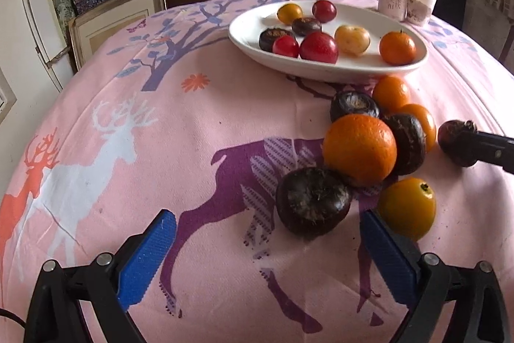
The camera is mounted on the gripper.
> To drag the chestnut away from the small yellow fruit at (407, 209), should I pull it rightward in the picture?
No.
> If the photo were a map with north at the top, would the chestnut be north of the biggest orange at (361, 148)?
No.
> Turn this picture upside down. Is the chestnut then on the right or left of the small yellow fruit at (407, 209)?
Right.
> If someone viewed this photo upside down, would the chestnut look lower than the biggest orange at (361, 148) to them?
No.
